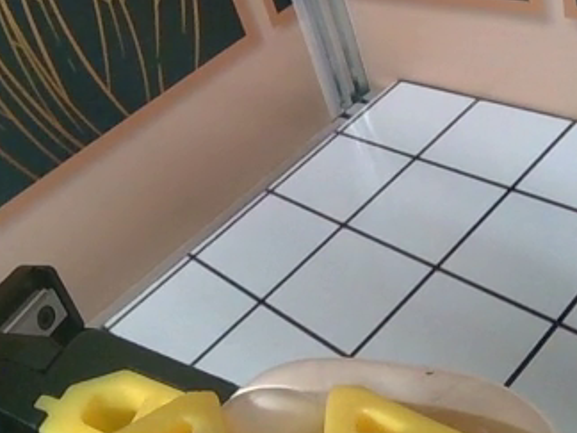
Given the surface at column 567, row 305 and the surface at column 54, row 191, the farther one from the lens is the surface at column 54, row 191.
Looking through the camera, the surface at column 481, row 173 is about 0.607m away.
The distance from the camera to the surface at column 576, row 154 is 0.590m.
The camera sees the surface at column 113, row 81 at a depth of 0.631m.
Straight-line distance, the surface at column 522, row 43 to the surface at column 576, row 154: 0.106m.
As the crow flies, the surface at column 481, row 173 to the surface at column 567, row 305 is 0.158m.
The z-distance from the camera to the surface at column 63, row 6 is 0.579m.
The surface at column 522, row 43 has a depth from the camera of 0.609m.
